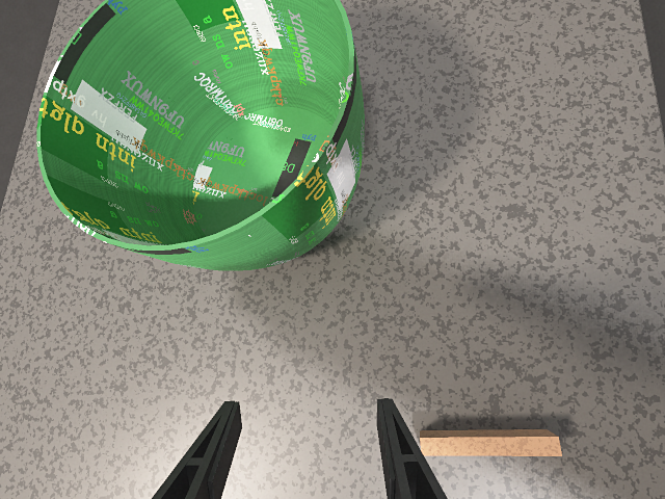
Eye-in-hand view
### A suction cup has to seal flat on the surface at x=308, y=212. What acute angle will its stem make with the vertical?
Around 88°

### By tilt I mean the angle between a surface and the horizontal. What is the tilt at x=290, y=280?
Around 0°

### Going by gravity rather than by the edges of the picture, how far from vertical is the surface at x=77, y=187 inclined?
Around 1°

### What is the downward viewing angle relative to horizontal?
Around 71°

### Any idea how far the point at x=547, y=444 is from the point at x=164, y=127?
Around 343 mm

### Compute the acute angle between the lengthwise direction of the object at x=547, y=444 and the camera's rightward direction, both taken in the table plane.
Around 3°

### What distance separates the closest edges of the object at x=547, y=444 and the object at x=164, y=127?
Around 136 mm

